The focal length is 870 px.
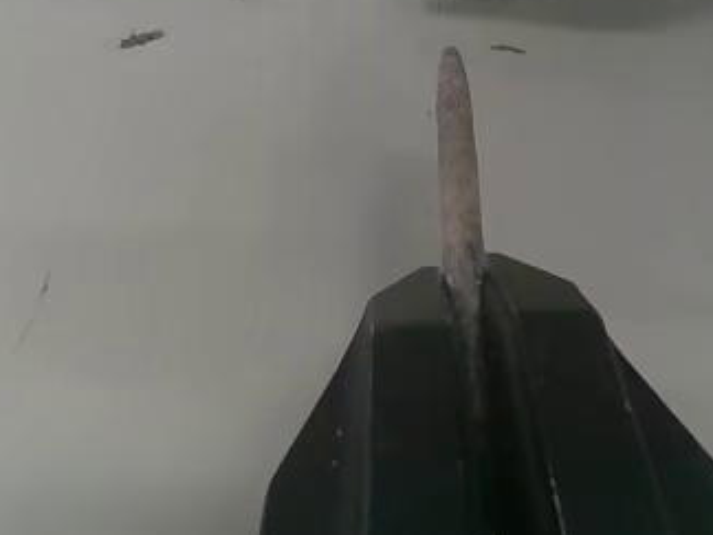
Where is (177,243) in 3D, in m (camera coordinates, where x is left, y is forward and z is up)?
(0.026, 0.125, 0.004)

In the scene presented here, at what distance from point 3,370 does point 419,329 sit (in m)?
0.067

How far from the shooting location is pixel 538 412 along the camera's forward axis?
67mm

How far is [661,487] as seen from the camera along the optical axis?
6.3cm

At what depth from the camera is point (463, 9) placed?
5.64 inches

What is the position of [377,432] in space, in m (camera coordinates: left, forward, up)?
(-0.002, 0.067, -0.012)

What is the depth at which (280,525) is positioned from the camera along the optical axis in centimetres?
6.6

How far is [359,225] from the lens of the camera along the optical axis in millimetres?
125

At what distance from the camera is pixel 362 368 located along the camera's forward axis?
0.074m

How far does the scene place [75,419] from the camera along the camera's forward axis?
0.115 metres

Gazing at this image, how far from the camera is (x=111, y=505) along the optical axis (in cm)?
11.0

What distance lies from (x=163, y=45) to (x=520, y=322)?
0.091m

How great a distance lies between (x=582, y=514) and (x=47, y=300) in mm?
85

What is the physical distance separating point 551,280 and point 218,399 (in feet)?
0.167

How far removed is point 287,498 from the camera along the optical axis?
0.221 ft

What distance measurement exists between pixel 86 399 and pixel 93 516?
1.5cm

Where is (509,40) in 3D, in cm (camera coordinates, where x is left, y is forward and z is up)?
(-2.5, 14.1, 3.8)
